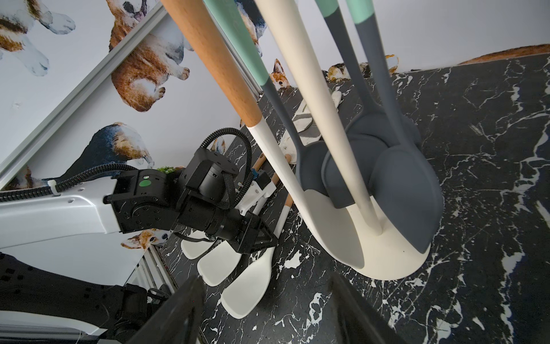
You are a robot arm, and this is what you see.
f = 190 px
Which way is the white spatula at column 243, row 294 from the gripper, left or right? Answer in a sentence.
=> Compared with the jaws, the white spatula at column 243, row 294 is off to the left.
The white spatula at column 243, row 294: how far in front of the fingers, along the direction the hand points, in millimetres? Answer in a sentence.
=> The approach depth from the fingertips to the white spatula at column 243, row 294 is about 172 millimetres.
